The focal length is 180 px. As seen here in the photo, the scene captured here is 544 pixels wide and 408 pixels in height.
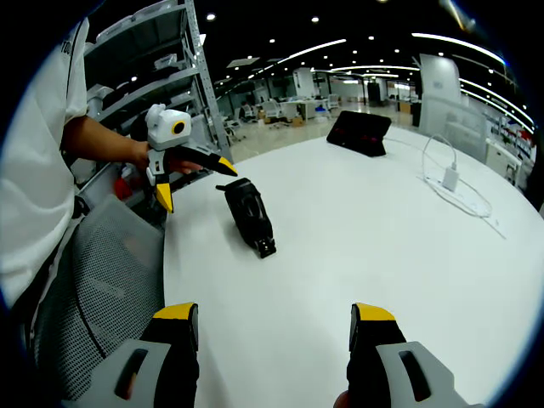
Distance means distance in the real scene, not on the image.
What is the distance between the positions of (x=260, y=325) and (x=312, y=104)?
436.6cm

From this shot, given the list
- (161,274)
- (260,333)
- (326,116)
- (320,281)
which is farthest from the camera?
(326,116)

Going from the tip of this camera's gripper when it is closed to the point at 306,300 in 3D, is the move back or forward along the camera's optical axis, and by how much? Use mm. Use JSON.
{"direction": "forward", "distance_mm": 53}

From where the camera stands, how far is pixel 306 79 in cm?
425.7

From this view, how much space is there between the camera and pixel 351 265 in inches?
7.88

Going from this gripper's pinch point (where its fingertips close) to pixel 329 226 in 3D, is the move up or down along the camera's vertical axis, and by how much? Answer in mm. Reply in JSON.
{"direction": "up", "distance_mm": 47}

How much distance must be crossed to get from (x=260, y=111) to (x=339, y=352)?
5.039m

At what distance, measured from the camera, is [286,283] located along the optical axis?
0.200 meters

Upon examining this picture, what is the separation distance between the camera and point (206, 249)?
266 mm

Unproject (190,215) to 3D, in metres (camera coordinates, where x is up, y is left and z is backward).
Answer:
(0.003, 0.178, -0.355)

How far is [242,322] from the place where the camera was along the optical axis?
6.64 inches

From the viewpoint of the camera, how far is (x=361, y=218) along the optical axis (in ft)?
0.847

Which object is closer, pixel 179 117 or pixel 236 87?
pixel 179 117

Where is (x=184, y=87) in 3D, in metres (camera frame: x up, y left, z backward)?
(0.920, 0.634, -0.910)

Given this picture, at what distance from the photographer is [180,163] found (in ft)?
0.998

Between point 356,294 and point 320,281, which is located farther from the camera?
point 320,281

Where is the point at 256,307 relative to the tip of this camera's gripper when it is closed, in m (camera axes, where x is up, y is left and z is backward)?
(-0.039, 0.024, -0.056)

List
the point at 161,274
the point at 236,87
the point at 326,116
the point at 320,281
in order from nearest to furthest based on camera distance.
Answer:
the point at 320,281, the point at 161,274, the point at 326,116, the point at 236,87

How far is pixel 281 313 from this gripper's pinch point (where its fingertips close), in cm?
6.1

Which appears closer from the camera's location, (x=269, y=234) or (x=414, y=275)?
(x=414, y=275)

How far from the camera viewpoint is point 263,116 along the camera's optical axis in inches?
165.35

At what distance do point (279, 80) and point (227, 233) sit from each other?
612.7cm

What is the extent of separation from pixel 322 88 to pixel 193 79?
5.300 meters

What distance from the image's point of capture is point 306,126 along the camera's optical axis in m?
3.456

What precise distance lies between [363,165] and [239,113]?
206.31 inches

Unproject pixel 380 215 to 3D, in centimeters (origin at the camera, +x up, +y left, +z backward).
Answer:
(0.2, -17.1, -25.5)

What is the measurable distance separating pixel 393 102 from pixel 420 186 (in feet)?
19.617
